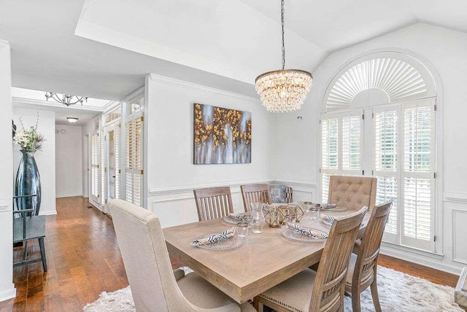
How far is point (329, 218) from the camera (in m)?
2.182
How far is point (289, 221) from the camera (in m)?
2.107
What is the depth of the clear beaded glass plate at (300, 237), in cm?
175.2
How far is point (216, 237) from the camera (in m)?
1.638
